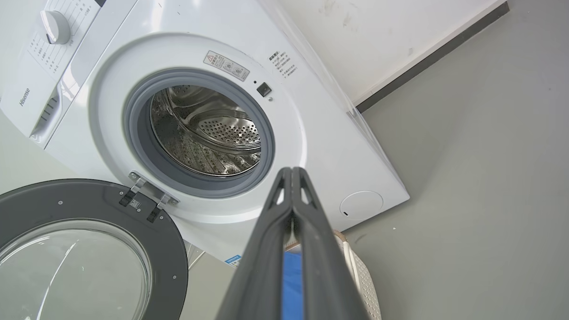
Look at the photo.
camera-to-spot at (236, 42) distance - 40.0 cm
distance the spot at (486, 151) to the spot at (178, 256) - 83.9 cm
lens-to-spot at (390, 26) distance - 89.3 cm
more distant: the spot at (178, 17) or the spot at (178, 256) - the spot at (178, 256)
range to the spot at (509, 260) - 41.1 cm
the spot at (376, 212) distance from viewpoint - 64.2 cm
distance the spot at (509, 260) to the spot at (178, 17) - 73.1 cm
